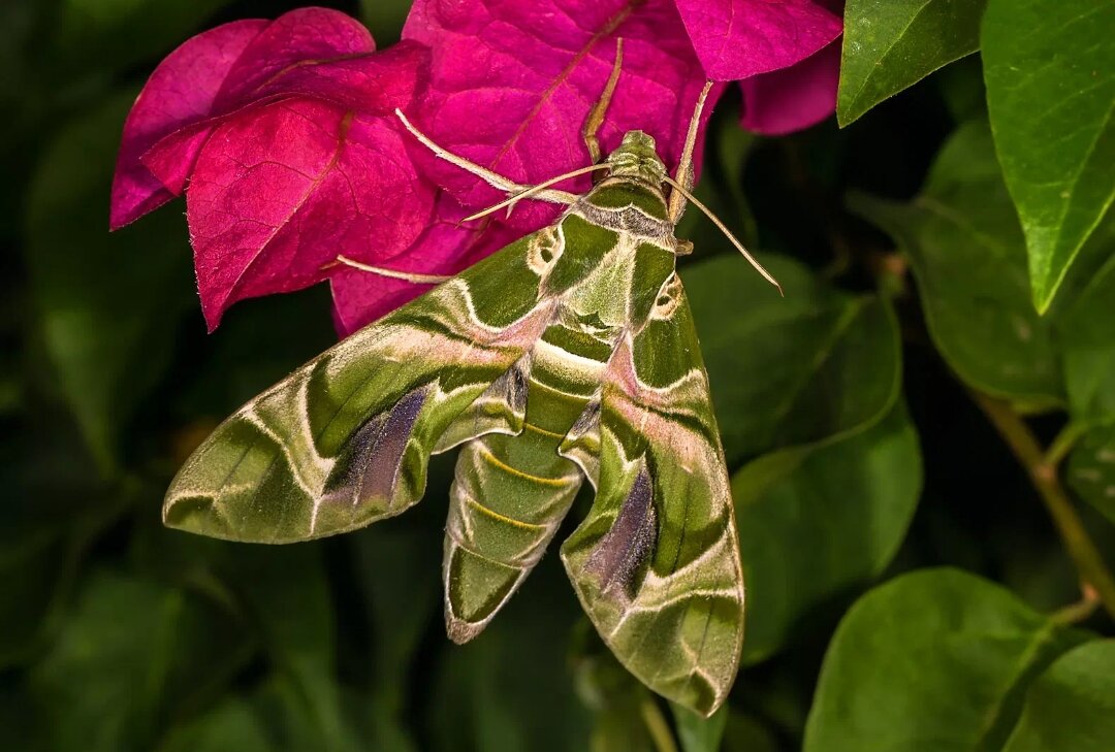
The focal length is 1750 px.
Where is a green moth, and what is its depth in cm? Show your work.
Pixel: (519, 432)
Opposite edges: (234, 415), (721, 446)
Apparent size = √((721 − 234)² + (446 − 415)²) = 488 px
Physical size ≈ 5.0 cm
Distance from the camera = focal length × physical size / apparent size = 1750 × 5.0 / 488 = 17.9 cm
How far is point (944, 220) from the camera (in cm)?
20.0
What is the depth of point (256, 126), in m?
0.15
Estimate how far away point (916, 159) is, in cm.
22.7
